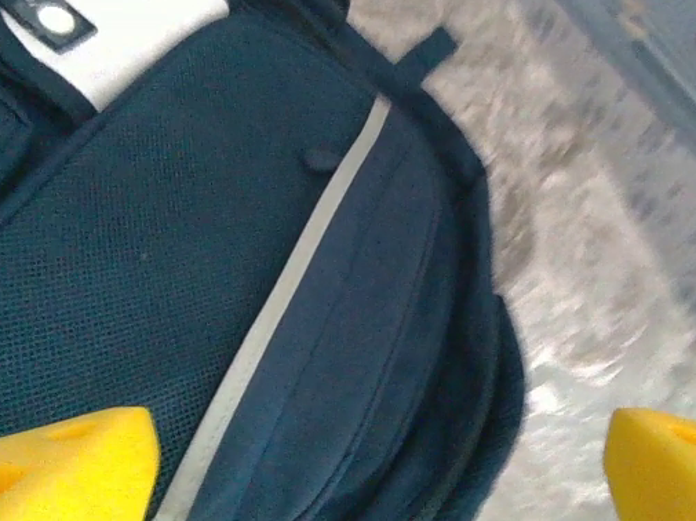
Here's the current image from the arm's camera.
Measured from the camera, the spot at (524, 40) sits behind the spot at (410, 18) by 7.7 centimetres.
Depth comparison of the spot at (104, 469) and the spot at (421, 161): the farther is the spot at (421, 161).
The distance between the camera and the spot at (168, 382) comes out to 19.8 centimetres.
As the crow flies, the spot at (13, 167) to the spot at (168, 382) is 9.8 centimetres.
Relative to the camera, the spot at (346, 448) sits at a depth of 22.5 centimetres.
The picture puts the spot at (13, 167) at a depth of 20.2 centimetres.
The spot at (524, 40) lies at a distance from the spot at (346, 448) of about 44.4 centimetres.
